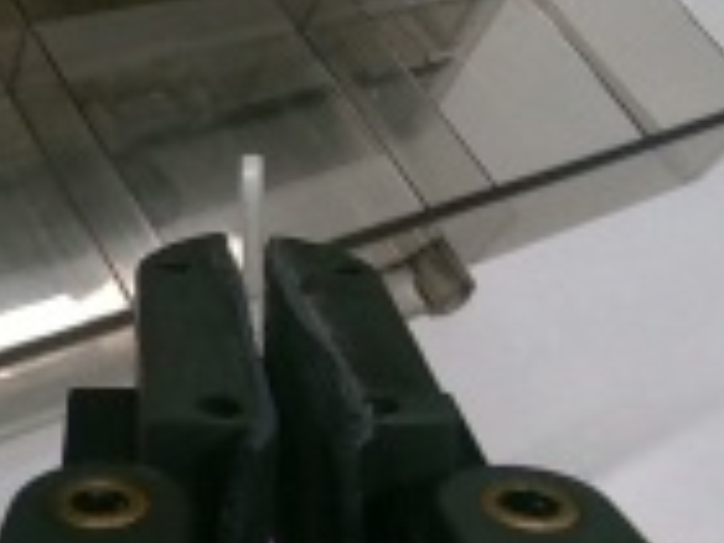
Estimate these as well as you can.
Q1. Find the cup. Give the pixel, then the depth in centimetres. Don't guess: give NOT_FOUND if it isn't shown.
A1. NOT_FOUND

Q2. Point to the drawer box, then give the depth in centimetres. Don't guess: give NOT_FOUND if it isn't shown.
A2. (59, 95), 21 cm

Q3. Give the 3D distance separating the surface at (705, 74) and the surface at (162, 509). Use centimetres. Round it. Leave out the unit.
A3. 22

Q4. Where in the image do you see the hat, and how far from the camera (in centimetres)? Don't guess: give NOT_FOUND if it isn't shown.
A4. NOT_FOUND

